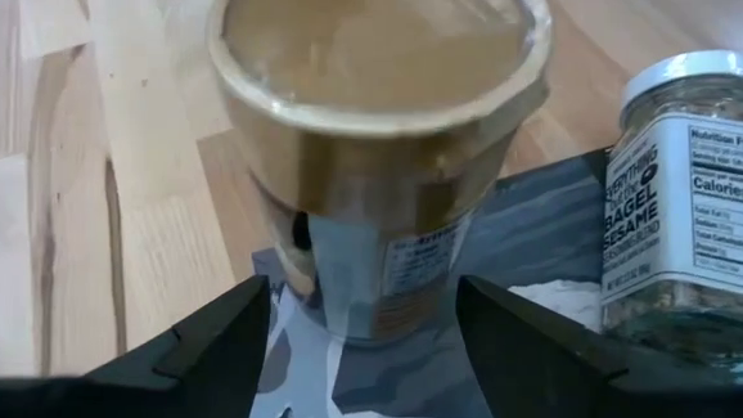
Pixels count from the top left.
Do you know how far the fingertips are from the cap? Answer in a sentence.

The fingertips are 16.1 cm from the cap.

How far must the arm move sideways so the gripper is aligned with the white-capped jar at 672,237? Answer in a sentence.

That's 9.6 cm to the right.

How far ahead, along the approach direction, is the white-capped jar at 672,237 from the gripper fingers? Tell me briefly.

Approximately 2.3 cm.

